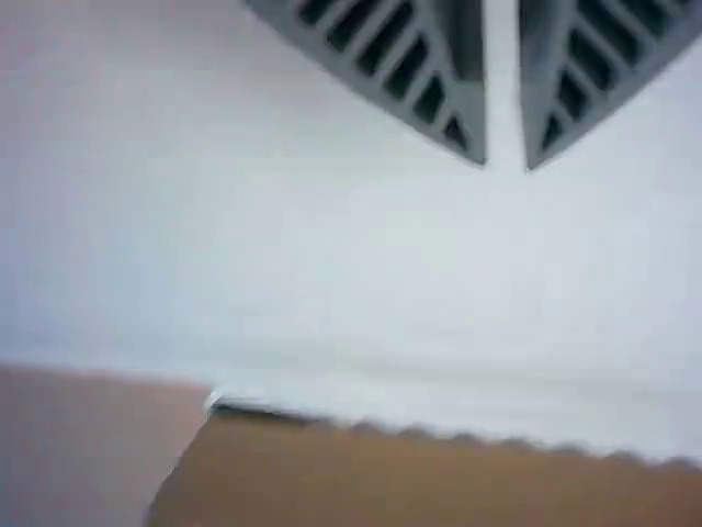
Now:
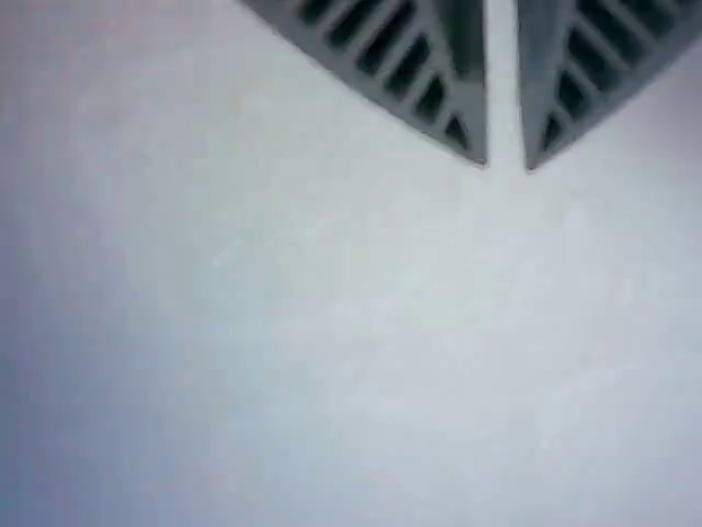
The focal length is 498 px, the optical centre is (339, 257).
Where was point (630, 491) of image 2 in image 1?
out of view
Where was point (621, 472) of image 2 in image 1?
out of view
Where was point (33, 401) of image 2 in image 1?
out of view
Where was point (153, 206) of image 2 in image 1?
[133, 271]
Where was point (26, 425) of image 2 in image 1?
out of view
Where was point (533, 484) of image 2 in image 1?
out of view
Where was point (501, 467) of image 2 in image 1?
out of view
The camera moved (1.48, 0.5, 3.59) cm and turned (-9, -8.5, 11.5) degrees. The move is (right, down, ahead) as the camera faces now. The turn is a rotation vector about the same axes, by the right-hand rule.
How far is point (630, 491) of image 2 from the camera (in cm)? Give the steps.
Match in image 1: out of view, so can't triangulate
Depth ~ 16.3 cm
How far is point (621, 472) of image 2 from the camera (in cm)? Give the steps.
Match in image 1: out of view, so can't triangulate
Depth ~ 16.6 cm
